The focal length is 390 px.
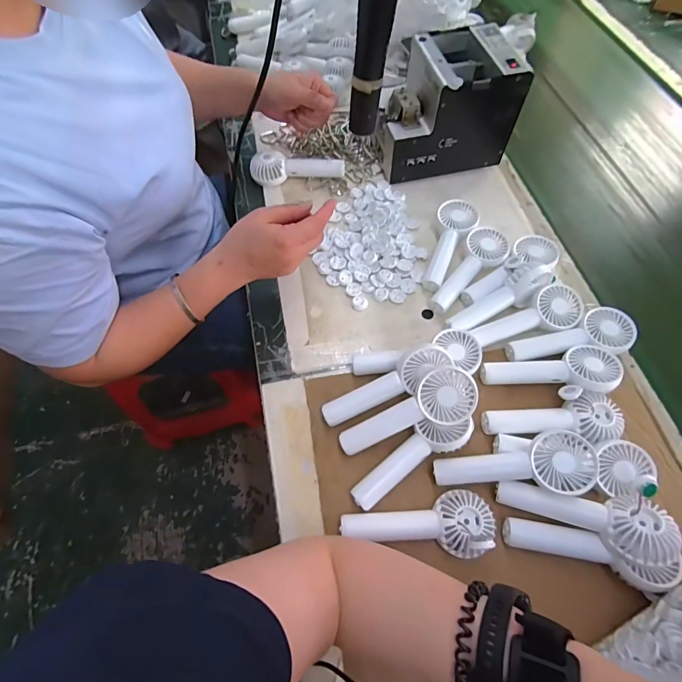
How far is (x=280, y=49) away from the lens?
2.374ft

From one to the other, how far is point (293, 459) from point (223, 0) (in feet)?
3.39

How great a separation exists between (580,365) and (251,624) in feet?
1.33

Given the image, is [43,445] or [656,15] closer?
[656,15]

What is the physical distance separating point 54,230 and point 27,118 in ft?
0.27

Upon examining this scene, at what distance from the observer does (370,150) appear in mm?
634

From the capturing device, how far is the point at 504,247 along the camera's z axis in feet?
1.68

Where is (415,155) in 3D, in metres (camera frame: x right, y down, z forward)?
(0.107, -0.268, 0.565)

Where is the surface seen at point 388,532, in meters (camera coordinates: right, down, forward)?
(0.044, 0.175, 0.358)

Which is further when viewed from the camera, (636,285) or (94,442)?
(94,442)

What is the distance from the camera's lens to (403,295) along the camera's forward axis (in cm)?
50.9

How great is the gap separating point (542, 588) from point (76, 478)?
3.776 feet

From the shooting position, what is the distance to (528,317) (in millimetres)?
470

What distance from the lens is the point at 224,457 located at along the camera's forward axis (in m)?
1.10

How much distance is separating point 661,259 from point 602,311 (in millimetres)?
198

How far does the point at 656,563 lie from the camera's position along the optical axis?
323mm

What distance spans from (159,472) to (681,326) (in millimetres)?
1165

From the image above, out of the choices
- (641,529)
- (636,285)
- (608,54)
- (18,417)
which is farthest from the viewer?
(18,417)

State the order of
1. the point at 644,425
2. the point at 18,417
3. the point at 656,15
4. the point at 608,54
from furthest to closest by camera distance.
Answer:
1. the point at 18,417
2. the point at 656,15
3. the point at 608,54
4. the point at 644,425

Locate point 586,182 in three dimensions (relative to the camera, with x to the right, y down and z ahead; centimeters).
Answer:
(40.3, -26.1, 64.2)

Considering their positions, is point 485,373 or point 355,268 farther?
point 355,268

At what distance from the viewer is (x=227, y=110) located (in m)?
0.65

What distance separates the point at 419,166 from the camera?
1.909 ft
